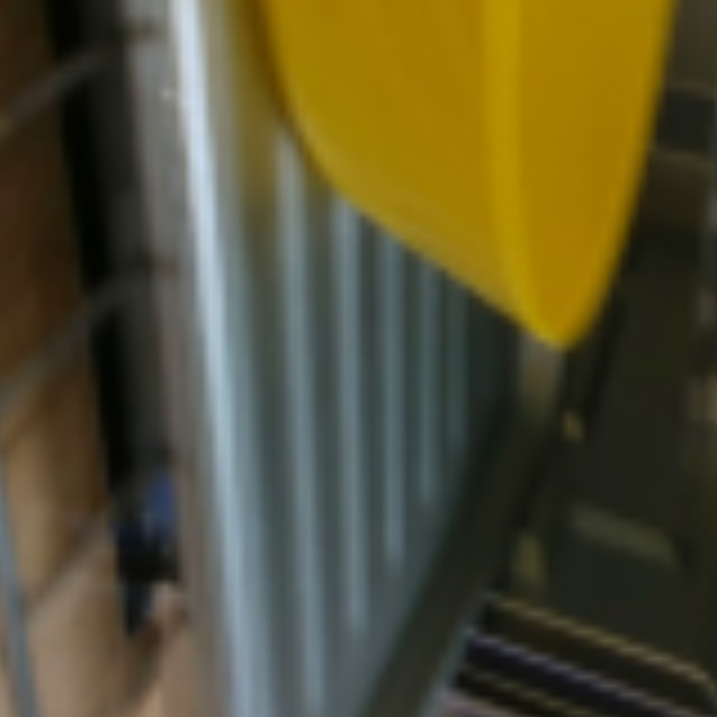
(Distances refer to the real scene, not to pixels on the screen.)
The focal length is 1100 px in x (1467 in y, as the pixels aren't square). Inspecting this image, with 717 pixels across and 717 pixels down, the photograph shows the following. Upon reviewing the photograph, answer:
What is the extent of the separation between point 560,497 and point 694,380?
0.062 m

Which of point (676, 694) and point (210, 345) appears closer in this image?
point (210, 345)

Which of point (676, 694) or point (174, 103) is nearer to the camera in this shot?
point (174, 103)

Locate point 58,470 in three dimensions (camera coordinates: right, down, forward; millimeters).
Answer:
(-84, 24, 318)

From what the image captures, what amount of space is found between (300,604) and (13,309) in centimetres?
11.0

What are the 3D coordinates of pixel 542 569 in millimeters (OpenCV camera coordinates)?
(54, 46, 321)

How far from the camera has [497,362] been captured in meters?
0.333

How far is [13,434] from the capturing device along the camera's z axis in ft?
0.981

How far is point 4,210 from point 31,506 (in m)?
0.063

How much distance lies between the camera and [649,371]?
380 mm

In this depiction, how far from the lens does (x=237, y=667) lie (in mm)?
198

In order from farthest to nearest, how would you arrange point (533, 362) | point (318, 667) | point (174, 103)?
point (533, 362) → point (318, 667) → point (174, 103)

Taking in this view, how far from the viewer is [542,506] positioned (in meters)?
0.339

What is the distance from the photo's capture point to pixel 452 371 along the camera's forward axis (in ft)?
0.971

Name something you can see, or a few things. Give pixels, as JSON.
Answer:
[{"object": "yellow dish", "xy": [461, 58]}]

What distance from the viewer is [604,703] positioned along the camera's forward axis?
29.4 centimetres

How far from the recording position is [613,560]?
32.2cm

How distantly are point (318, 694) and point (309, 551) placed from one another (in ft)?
0.091
